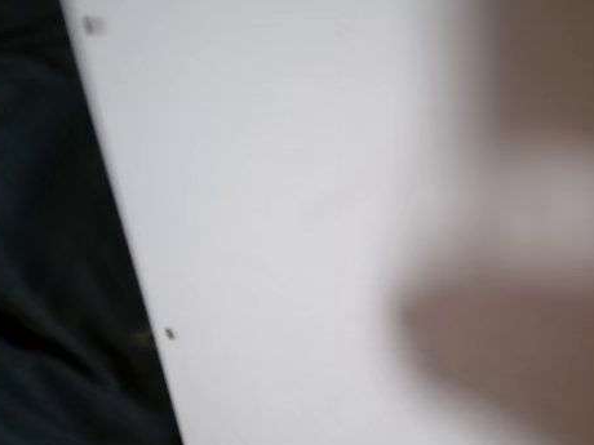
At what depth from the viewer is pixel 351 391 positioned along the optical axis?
0.152m

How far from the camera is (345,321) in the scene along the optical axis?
0.143 m

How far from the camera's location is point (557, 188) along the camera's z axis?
0.089 metres

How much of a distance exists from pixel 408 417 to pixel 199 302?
0.106 metres

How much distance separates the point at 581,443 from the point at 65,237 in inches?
12.79

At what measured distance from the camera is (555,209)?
91 millimetres

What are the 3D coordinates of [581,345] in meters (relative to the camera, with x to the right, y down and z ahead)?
(0.064, 0.028, 0.095)

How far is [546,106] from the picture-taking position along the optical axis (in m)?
0.087

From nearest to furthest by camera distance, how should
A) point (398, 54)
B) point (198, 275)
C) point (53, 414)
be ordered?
point (398, 54), point (198, 275), point (53, 414)

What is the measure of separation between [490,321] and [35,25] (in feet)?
0.934

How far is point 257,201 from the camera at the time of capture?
0.504ft

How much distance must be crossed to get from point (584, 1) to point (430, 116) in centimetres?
3.5

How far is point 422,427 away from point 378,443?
2.3cm

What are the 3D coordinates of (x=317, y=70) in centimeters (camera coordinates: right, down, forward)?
(0.5, -4.0, 12.1)

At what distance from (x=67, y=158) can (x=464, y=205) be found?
10.64 inches

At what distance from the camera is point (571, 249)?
9.1 centimetres

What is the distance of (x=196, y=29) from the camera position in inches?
5.80

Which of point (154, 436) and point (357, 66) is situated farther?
point (154, 436)

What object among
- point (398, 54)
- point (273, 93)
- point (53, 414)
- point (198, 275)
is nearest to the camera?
point (398, 54)

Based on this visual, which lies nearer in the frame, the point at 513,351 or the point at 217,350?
the point at 513,351

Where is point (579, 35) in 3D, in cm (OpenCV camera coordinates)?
(5.1, -3.4, 8.0)

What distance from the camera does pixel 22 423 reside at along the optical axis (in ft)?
1.413

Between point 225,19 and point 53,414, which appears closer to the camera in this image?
point 225,19
